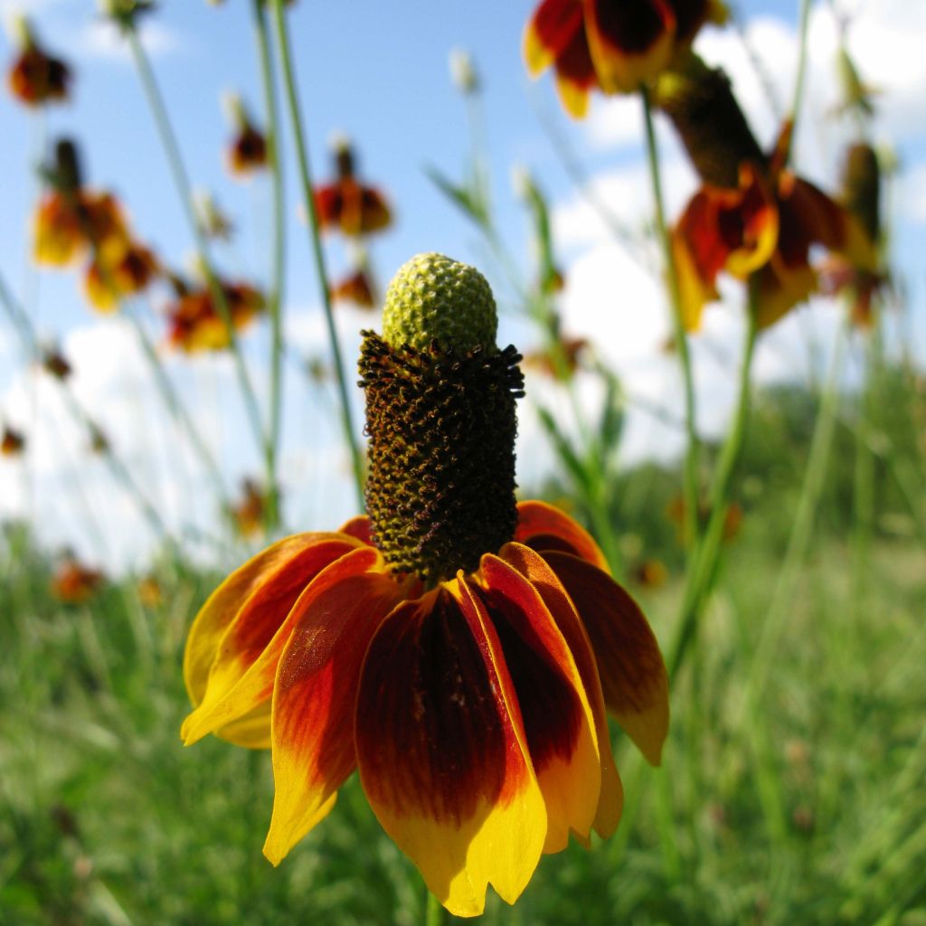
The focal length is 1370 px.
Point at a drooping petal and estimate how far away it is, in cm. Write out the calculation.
Pixel: (449, 750)
Opposite edges: (416, 600), (483, 909)
Apparent span = sqrt((483 - 416)^2 + (909 - 600)^2) = 316 px
True span: about 2.3 cm
Depth = focal length * true span / apparent span = 1370 * 2.3 / 316 = 10.0 cm
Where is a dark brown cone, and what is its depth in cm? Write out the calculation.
Pixel: (439, 454)
Opposite edges: (433, 344), (440, 580)
Apparent span = sqrt((440 - 433)^2 + (580 - 344)^2) = 236 px
True span: about 1.9 cm
Depth = focal length * true span / apparent span = 1370 * 1.9 / 236 = 11.0 cm
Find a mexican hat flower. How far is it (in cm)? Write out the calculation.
Pixel: (436, 628)
Opposite edges: (418, 259), (455, 911)
Apparent span = sqrt((455 - 418)^2 + (911 - 259)^2) = 653 px
True span: about 5.0 cm
Depth = focal length * true span / apparent span = 1370 * 5.0 / 653 = 10.5 cm
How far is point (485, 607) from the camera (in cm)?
10.5
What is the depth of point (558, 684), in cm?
10.2
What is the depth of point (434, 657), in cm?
10.5
